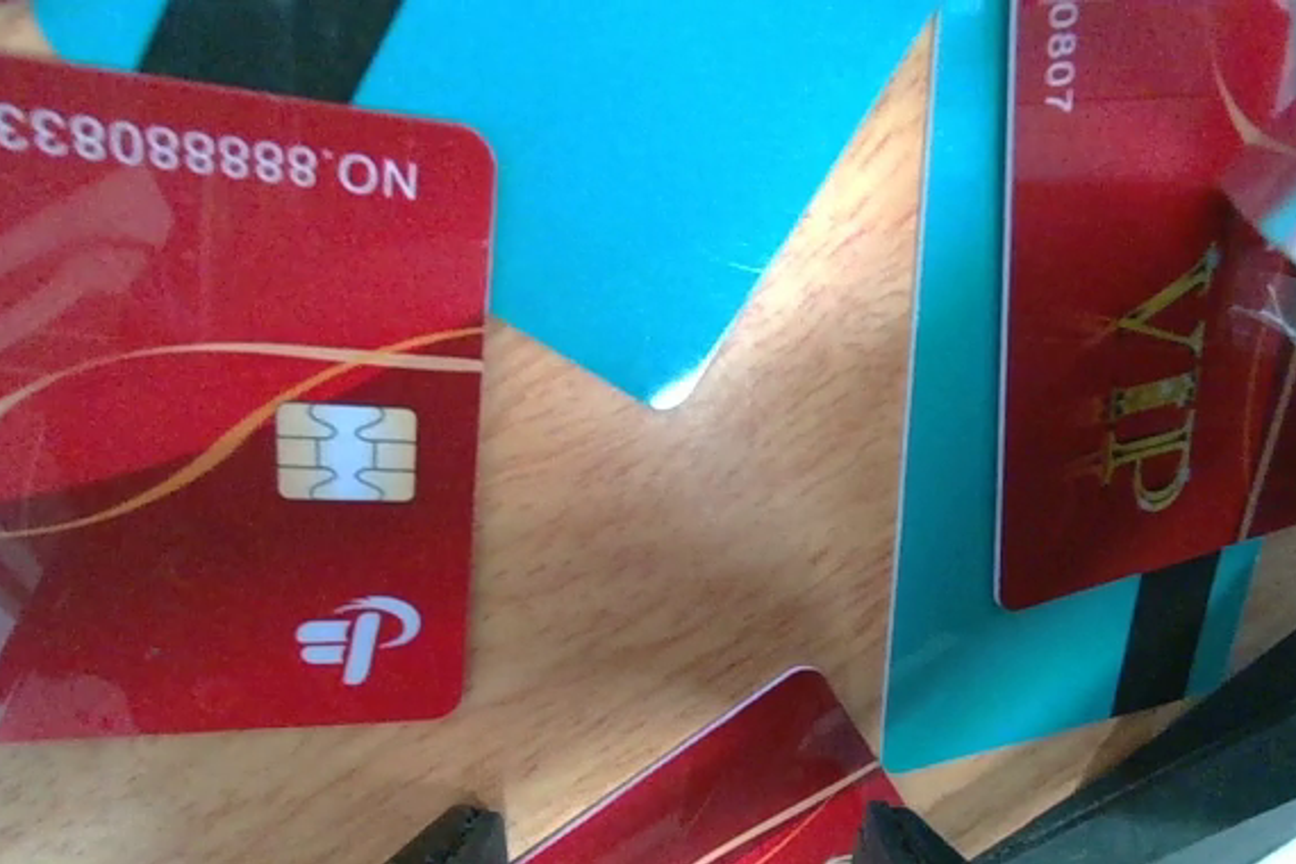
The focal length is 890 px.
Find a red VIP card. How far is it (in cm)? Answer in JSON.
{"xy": [221, 289], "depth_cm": 6.6}
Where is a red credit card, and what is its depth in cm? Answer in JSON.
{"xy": [1197, 399], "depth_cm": 9.9}
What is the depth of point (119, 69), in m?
0.059
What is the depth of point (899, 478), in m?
0.093
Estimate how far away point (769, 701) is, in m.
0.100
